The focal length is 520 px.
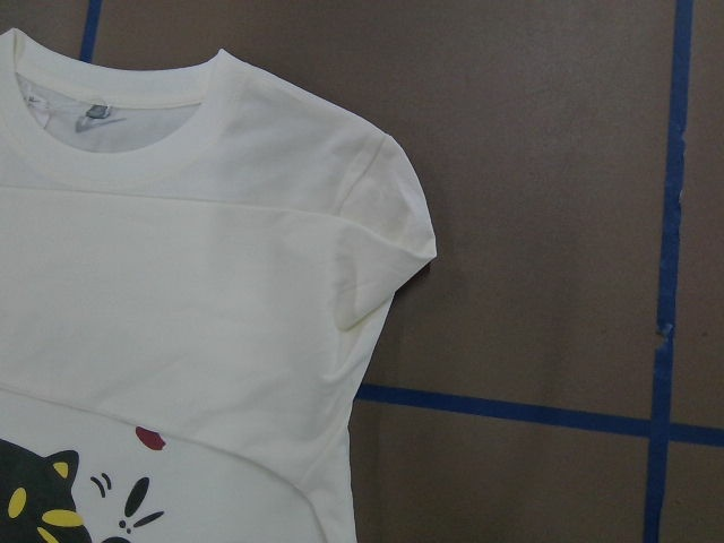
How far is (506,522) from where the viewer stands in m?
0.301

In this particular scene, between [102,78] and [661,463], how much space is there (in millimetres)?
436

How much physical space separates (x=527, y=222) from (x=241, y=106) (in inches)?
7.99

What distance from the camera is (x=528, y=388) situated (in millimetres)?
308

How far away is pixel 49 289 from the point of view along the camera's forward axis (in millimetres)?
352

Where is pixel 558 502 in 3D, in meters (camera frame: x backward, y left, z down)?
(-0.299, -0.111, 0.133)

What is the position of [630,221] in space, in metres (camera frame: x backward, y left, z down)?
(-0.312, -0.160, -0.029)

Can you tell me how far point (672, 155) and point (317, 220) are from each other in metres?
0.220

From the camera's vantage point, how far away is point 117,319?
1.124 ft

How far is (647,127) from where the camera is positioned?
31.8cm

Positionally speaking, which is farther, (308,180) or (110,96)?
(110,96)

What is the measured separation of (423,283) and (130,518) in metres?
0.234

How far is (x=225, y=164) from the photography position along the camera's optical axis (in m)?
0.350

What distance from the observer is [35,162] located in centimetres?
36.8

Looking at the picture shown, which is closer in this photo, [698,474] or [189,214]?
[698,474]

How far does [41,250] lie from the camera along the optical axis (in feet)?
1.171

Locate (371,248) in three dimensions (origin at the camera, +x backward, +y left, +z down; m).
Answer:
(-0.329, -0.005, -0.014)

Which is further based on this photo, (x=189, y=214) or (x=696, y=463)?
(x=189, y=214)

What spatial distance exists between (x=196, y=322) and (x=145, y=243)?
2.57 inches

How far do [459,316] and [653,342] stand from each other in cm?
11.1

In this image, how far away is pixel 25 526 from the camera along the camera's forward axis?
0.333 meters
